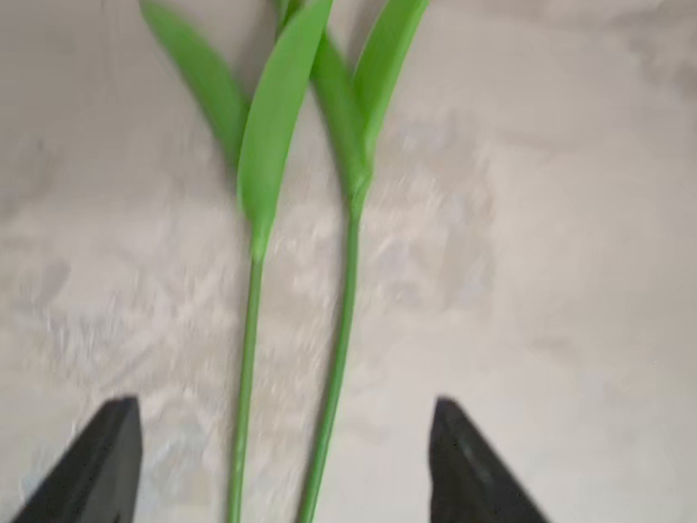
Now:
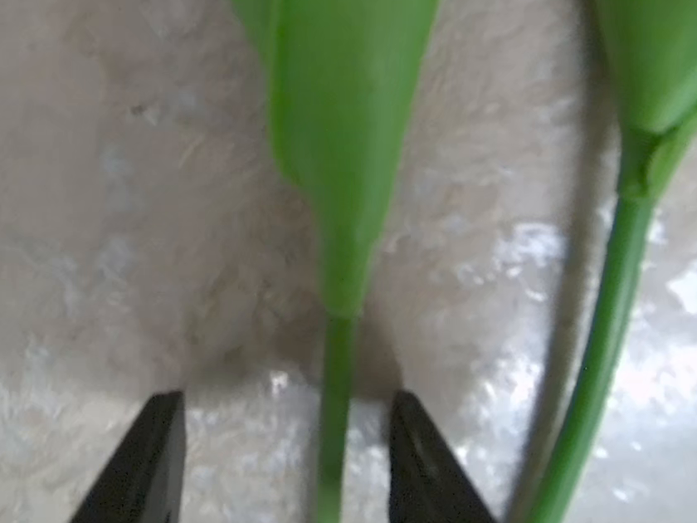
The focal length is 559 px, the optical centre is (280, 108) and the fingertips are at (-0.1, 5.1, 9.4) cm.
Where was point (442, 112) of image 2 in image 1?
[292, 198]
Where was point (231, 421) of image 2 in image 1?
[203, 343]
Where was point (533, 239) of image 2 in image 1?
[326, 245]
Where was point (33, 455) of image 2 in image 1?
[99, 370]
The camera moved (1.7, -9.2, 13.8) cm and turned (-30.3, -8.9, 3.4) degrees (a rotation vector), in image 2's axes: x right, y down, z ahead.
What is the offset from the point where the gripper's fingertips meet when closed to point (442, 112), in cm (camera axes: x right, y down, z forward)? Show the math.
Match in image 1: (292, 198)
Lens distortion: small, but non-square pixels can throw off triangulation
Depth: about 8.3 cm
Right of the camera = (x - centre x) * depth / focal length = (442 - 280) * 8.3 / 559 = 2.4 cm
Down from the camera = (y - centre y) * depth / focal length = (112 - 108) * 8.3 / 559 = 0.1 cm
From the fingertips = (right, down, depth) - fingertips = (2.4, 0.1, 8.3) - (-0.1, 5.1, 9.4) = (2.5, -5.0, -1.1) cm
Would closing now pinch that exact spot? no
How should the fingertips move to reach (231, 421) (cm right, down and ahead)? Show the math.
Match in image 1: (203, 343)
Lens distortion: small
Corrected for the turn = (203, 343) rotated by (30.3, 8.9, -3.4) degrees = (299, 35)
Parallax in y = 35 - 421 = -386 px
Pixels from centre = 35 - 108 = -73 px
Depth = (focal length * move down - pixels from centre * move ahead) / parallax = (559 * (-9.2) - (-73) * 13.8) / (-386) = (-5142.8 - (-1007.4)) / (-386) = -4135.4 / (-386) = 10.7 cm
Right of the camera: about -0.9 cm
Down from the camera: about 5.6 cm
From the fingertips = (right, down, depth) - fingertips = (-0.9, 5.6, 10.7) - (-0.1, 5.1, 9.4) = (-0.8, 0.5, 1.3) cm
Would closing now pinch that exact spot? maybe
